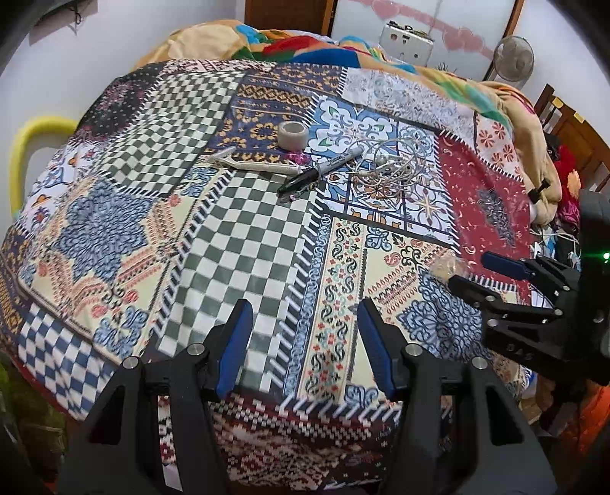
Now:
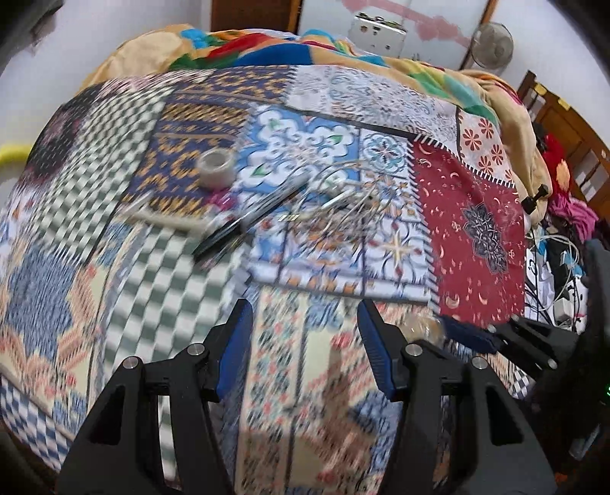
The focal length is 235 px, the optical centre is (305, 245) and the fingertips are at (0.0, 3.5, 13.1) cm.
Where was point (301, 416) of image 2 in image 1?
[363, 315]
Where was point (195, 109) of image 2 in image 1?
[266, 91]
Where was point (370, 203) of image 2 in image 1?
[407, 171]
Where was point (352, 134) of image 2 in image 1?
[392, 125]
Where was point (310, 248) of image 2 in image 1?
[366, 196]
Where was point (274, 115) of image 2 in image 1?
[332, 104]
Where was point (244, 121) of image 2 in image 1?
[309, 105]
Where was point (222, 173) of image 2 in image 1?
[300, 138]
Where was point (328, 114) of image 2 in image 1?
[373, 108]
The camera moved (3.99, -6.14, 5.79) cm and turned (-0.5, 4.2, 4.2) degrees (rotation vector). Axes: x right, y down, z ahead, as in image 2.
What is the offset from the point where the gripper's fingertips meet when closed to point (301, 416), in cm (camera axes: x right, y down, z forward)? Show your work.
In image 1: (363, 315)
Lens distortion: too large to triangulate
Depth by eye ≈ 12.5 cm
Right of the camera ≈ -0.2 cm
Down from the camera ≈ 11.3 cm
From the fingertips = (right, down, depth) - fingertips = (-0.2, 11.3, 12.5) - (0.0, 3.5, 13.1) = (-0.2, 7.8, -0.6) cm
If I closed now, would that point be between the fingertips? no
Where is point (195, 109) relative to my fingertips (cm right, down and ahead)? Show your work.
In image 1: (266, 91)
Lens distortion: too large to triangulate
Depth by eye ≈ 23.3 cm
Right of the camera ≈ -13.8 cm
Down from the camera ≈ -17.1 cm
From the fingertips = (right, down, depth) - fingertips = (-13.8, -17.1, 23.3) - (0.0, 3.5, 13.1) = (-13.8, -20.6, 10.2) cm
If I closed now, would that point be between the fingertips? no
